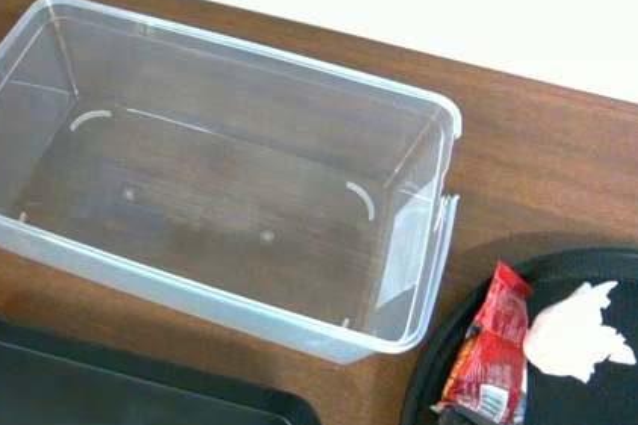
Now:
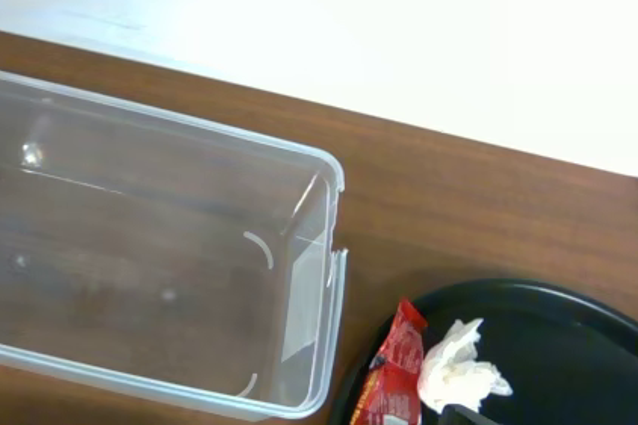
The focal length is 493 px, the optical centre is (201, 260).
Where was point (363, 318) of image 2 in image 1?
[466, 276]
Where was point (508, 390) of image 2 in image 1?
[630, 359]
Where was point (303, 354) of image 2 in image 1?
[400, 298]
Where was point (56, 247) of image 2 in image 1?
[162, 184]
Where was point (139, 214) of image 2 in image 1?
[243, 157]
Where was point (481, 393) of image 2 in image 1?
[597, 359]
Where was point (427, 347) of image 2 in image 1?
[537, 311]
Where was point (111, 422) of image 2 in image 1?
[204, 348]
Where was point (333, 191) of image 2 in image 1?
[448, 137]
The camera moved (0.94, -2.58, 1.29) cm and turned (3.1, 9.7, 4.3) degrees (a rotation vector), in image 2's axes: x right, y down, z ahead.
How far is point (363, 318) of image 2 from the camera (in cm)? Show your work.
Same point in image 1: (466, 276)
Lens distortion: small
With the camera's turn undone = (466, 276) rotated by (-3.1, -9.7, -4.3) degrees = (368, 285)
Shift in y = 285 - 318 = -33 px
Pixels from centre = 285 - 260 = 25 px
Depth = (focal length * move down - pixels from centre * move ahead) / shift = (493 * (-2.58) - 25 * 1.29) / (-33) = (-1271.94 - 32.25) / (-33) = -1304.19 / (-33) = 39.5 cm
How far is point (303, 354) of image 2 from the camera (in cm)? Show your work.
Same point in image 1: (400, 298)
Lens distortion: small
With the camera's turn undone = (400, 298) rotated by (-3.1, -9.7, -4.3) degrees = (312, 311)
Shift in y = 311 - 354 = -43 px
Pixels from centre = 311 - 260 = 51 px
Depth = (focal length * move down - pixels from centre * move ahead) / shift = (493 * (-2.58) - 51 * 1.29) / (-43) = (-1271.94 - 65.79) / (-43) = -1337.73 / (-43) = 31.1 cm
